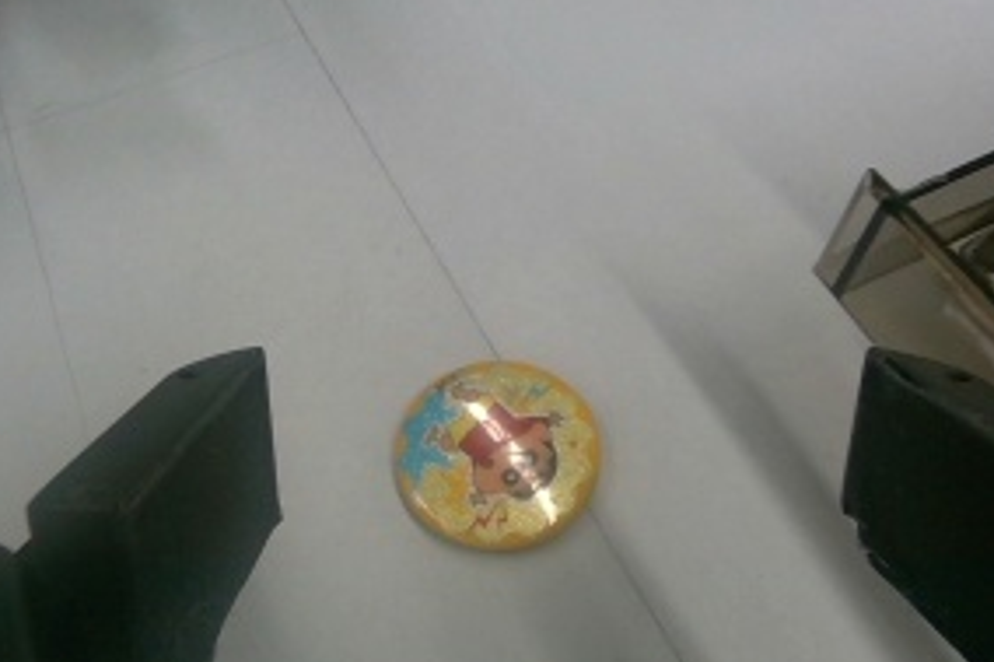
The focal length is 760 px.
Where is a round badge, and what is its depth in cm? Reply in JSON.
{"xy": [495, 443], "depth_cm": 16.2}
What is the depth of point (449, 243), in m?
0.197
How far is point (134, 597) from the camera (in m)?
0.065
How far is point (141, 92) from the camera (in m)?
0.226
